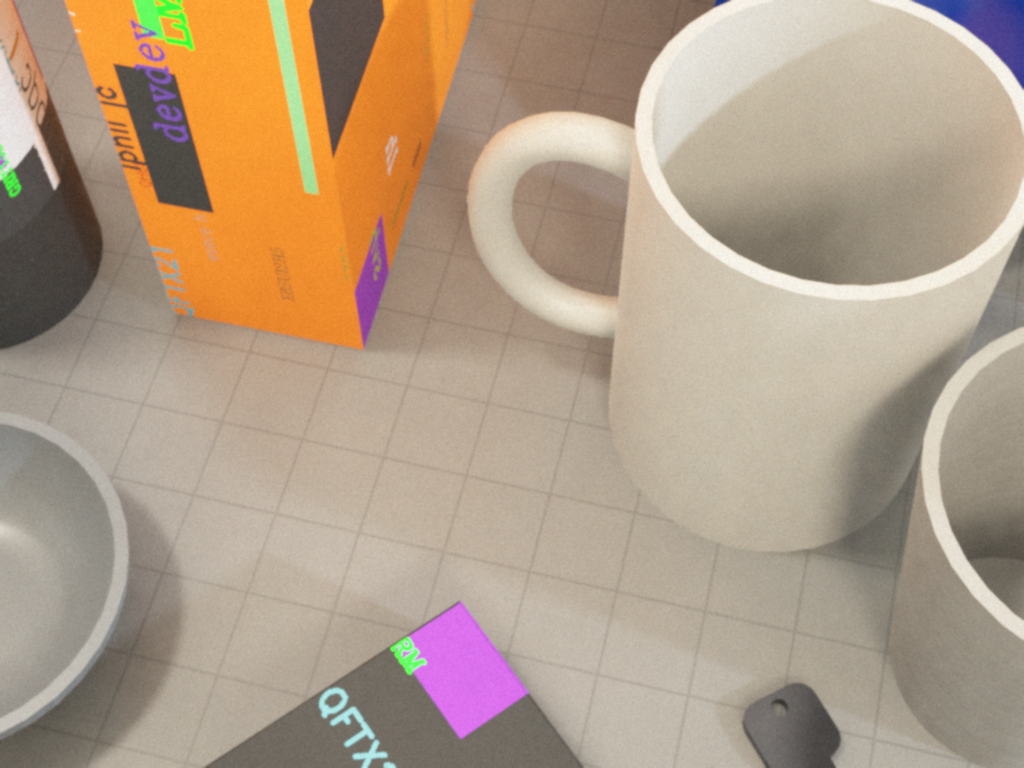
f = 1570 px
Prompt: I'd like to know which is nearer the camera: the mug at column 799, row 192 or pixel column 273, row 89. Tell me briefly.
Response: Looks like pixel column 273, row 89.

Prompt: I'd like to know which is nearer the camera: pixel column 978, row 330 or pixel column 350, row 767. Tell me briefly.
Response: Looks like pixel column 350, row 767.

Prompt: I'd like to know which is nearer the camera: pixel column 598, row 407 or pixel column 961, row 628. Tell me briefly.
Response: Looks like pixel column 961, row 628.

Prompt: Say the depth of pixel column 263, row 62. (Unit: m) No need to be exact. Answer in a sentence.
Response: That's 0.31 metres.

